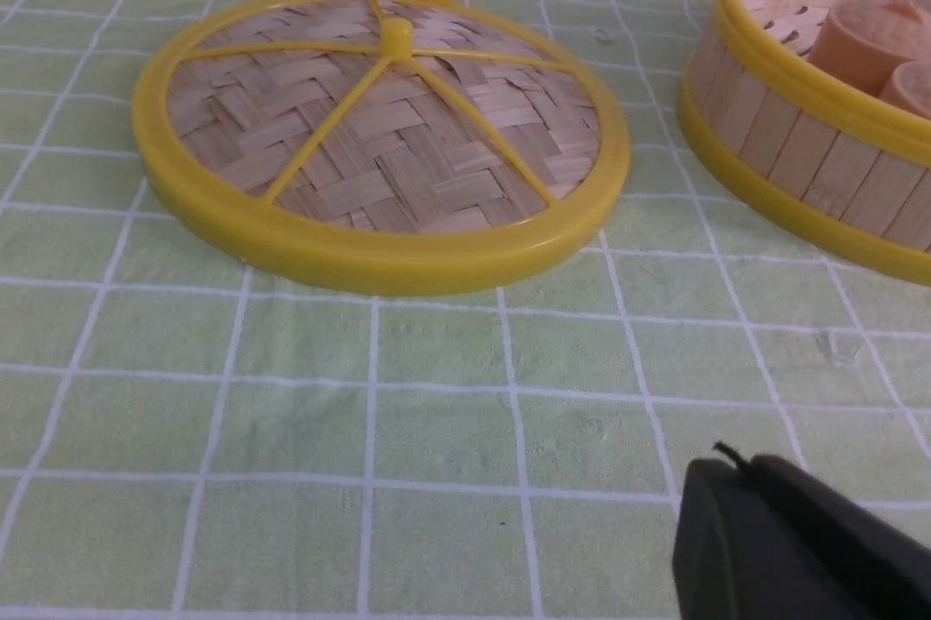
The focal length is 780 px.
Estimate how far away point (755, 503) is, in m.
0.100
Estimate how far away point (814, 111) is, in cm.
31.9
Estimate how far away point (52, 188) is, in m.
0.312
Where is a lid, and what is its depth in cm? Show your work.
Pixel: (434, 145)
Opposite edges: (168, 108), (597, 124)
Apparent size = √((597 − 168)² + (124 − 108)²) = 429 px
Physical size ≈ 18.8 cm
Distance = focal length × physical size / apparent size = 780 × 18.8 / 429 = 34.2 cm
